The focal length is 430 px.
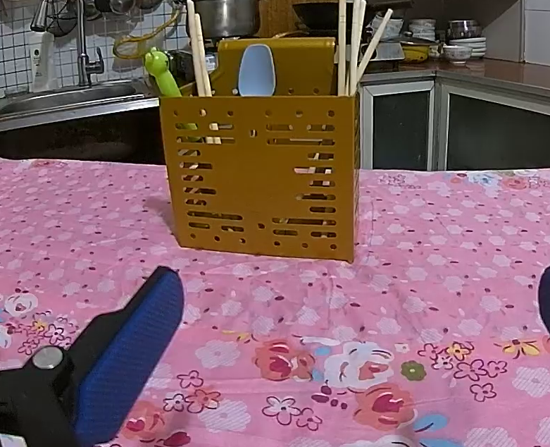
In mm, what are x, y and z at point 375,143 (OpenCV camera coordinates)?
(324, -256, 1357)

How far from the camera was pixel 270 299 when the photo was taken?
0.297 metres

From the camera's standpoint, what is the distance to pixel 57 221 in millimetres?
414

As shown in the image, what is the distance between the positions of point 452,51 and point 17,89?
68.12 inches

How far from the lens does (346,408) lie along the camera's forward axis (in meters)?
0.208

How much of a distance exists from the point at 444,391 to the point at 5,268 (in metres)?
0.349

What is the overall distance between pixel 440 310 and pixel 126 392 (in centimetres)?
23.2

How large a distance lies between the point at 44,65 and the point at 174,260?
1.355 meters

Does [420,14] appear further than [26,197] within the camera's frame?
Yes

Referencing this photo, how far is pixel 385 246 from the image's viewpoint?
13.80 inches

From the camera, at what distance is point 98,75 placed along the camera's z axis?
4.570ft

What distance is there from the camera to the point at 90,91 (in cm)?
125.0

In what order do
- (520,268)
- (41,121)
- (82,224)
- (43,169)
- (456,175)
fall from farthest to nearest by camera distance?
(41,121) > (43,169) > (456,175) > (82,224) > (520,268)

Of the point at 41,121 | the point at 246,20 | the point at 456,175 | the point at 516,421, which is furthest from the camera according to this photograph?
the point at 246,20

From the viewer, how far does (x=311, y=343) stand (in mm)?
255

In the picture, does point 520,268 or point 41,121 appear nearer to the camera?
point 520,268

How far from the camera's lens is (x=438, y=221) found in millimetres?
377

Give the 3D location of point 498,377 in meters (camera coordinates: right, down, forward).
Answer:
(0.116, 0.090, 0.206)

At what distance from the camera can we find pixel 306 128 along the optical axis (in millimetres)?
302

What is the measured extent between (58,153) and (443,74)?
4.005 ft

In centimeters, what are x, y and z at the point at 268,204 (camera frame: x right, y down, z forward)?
(-0.5, -1.4, 33.5)

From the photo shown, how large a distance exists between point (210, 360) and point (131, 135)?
3.369 ft
